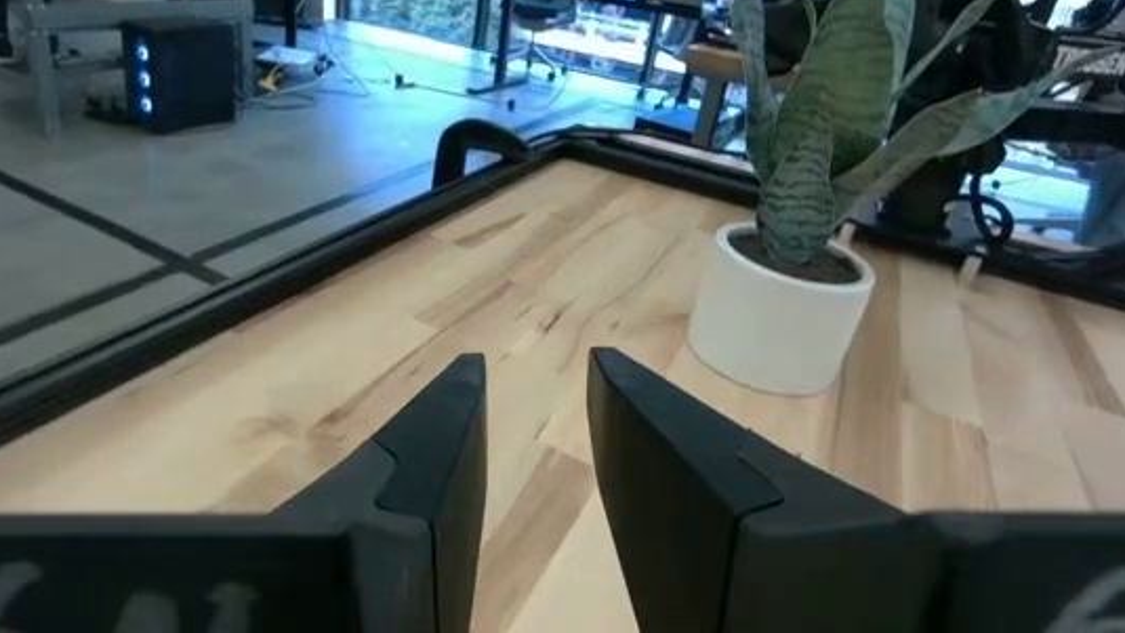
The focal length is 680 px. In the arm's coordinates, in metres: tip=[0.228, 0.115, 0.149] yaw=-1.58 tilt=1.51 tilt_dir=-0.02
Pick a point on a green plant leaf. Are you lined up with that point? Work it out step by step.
Green plant leaf: at (915, 146)
Going straight down, the gripper lands: below the image
Error right in the image: about 0.217 m
Error up in the image: about 0.246 m
Image right, in the arm's axes = (cos(yaw), sin(yaw)) = (cos(-1.58), sin(-1.58)) = (-0.009, -1.000)
Image up, in the arm's axes = (-sin(yaw), cos(yaw)) = (1.000, -0.009)
Move = error right * image right + error up * image up = 0.217 * (-0.009, -1.000) + 0.246 * (1.000, -0.009) = (0.244, -0.219) m
New position = tip + move = (0.228, 0.115) + (0.244, -0.219) = (0.472, -0.104) m
Distance to move = sqrt(0.244^2 + (-0.219)^2) = 0.328 m
Lined up (within 0.02 m)? 0.328 >= 0.02, so no
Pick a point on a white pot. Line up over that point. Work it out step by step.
White pot: at (774, 320)
Going straight down, the gripper lands: below the image
Error right in the image: about 0.179 m
Error up in the image: about 0.253 m
Image right, in the arm's axes = (cos(yaw), sin(yaw)) = (cos(-1.58), sin(-1.58)) = (-0.009, -1.000)
Image up, in the arm's axes = (-sin(yaw), cos(yaw)) = (1.000, -0.009)
Move = error right * image right + error up * image up = 0.179 * (-0.009, -1.000) + 0.253 * (1.000, -0.009) = (0.251, -0.181) m
New position = tip + move = (0.228, 0.115) + (0.251, -0.181) = (0.479, -0.066) m
Distance to move = sqrt(0.251^2 + (-0.181)^2) = 0.309 m
Lined up before the move (within 0.02 m)? 0.309 >= 0.02, so no
